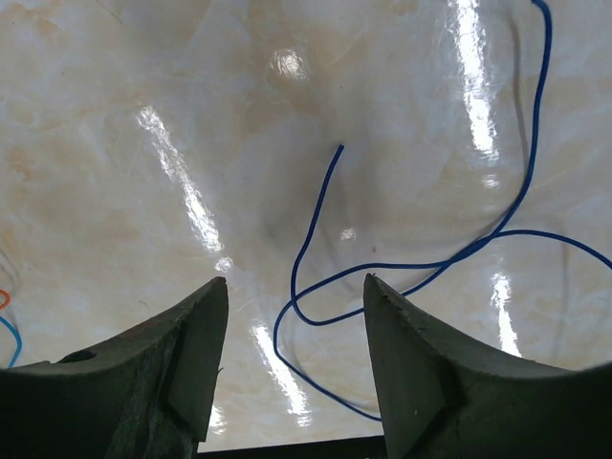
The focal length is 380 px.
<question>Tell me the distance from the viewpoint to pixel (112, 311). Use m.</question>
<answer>0.199 meters</answer>
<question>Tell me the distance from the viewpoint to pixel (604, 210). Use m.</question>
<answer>0.143 meters</answer>
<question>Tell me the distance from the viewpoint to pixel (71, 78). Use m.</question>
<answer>0.143 meters</answer>
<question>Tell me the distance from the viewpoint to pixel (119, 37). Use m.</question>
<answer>0.134 meters</answer>
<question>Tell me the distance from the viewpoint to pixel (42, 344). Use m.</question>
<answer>0.218 meters</answer>
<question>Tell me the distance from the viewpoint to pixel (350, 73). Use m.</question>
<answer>0.131 meters</answer>
